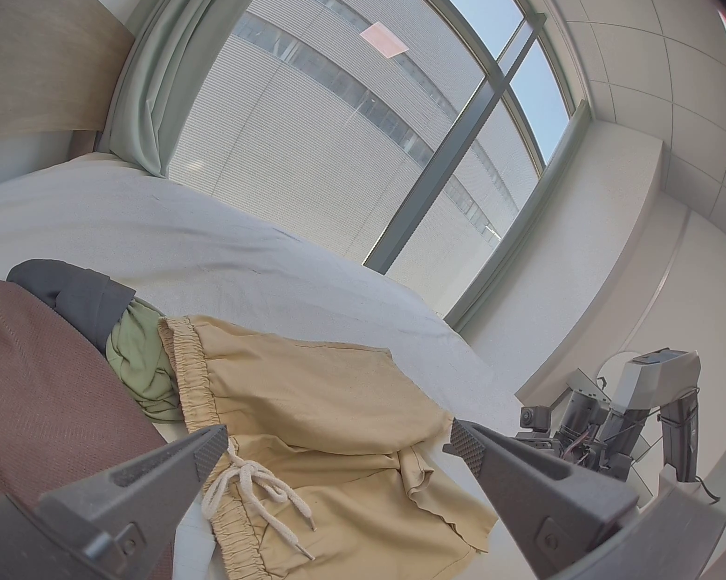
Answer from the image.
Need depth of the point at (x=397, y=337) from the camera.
0.707 m.
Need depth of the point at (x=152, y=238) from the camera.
0.348 m.
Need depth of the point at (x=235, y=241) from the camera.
0.587 m.
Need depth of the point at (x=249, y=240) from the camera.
0.667 m.
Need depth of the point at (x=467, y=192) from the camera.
1.584 m.
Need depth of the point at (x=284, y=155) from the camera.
1.022 m.
